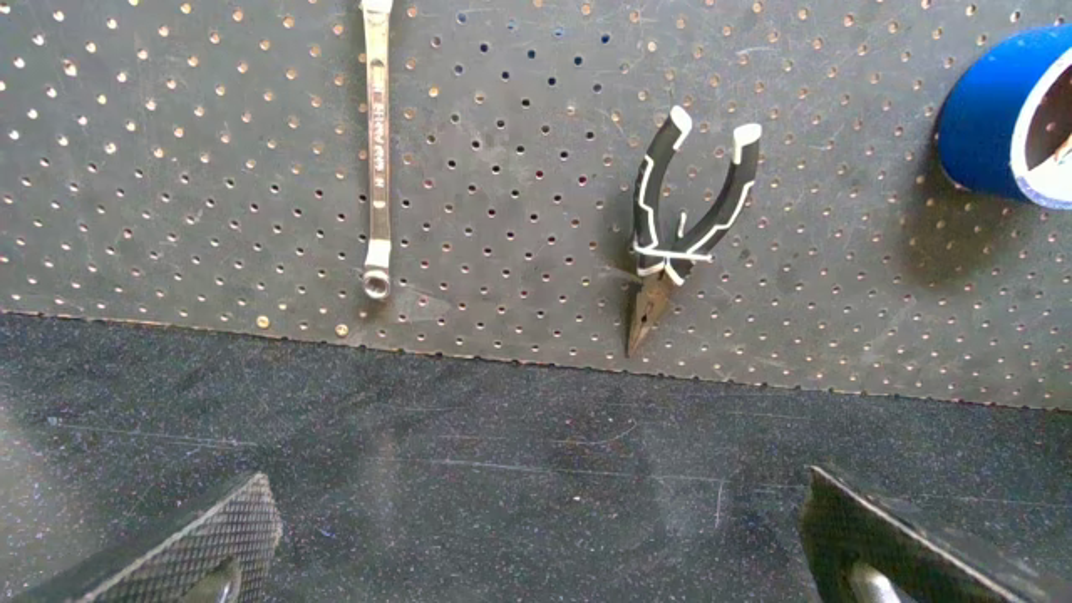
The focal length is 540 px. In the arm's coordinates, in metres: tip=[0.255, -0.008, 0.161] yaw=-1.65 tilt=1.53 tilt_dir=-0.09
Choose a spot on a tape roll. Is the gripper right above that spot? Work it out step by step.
Tape roll: pixel (1014, 118)
Where the gripper would land: below the picture
Error right in the picture ≈ 0.227 m
Error up in the picture ≈ 0.233 m
Picture right, in the arm's axes = (cos(yaw), sin(yaw)) = (cos(-1.65), sin(-1.65)) = (-0.079, -0.997)
Picture up, in the arm's axes = (-sin(yaw), cos(yaw)) = (0.997, -0.079)
Move = error right × picture right + error up × picture up = 0.227 × (-0.079, -0.997) + 0.233 × (0.997, -0.079) = (0.214, -0.245) m
New position = tip + move = (0.255, -0.008) + (0.214, -0.245) = (0.469, -0.253) m
Length of the move = √(0.214² + (-0.245)²) = 0.325 m
Lined up (within 0.02 m)? 0.325 ≥ 0.02, so no
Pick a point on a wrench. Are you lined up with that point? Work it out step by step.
Wrench: pixel (377, 151)
Where the gripper would land: below the picture
Error right in the picture ≈ -0.098 m
Error up in the picture ≈ 0.238 m
Picture right, in the arm's axes = (cos(yaw), sin(yaw)) = (cos(-1.65), sin(-1.65)) = (-0.079, -0.997)
Picture up, in the arm's axes = (-sin(yaw), cos(yaw)) = (0.997, -0.079)
Move = error right × picture right + error up × picture up = -0.098 × (-0.079, -0.997) + 0.238 × (0.997, -0.079) = (0.245, 0.079) m
New position = tip + move = (0.255, -0.008) + (0.245, 0.079) = (0.500, 0.071) m
Length of the move = √(0.245² + 0.079²) = 0.257 m
Lined up (within 0.02 m)? 0.257 ≥ 0.02, so no
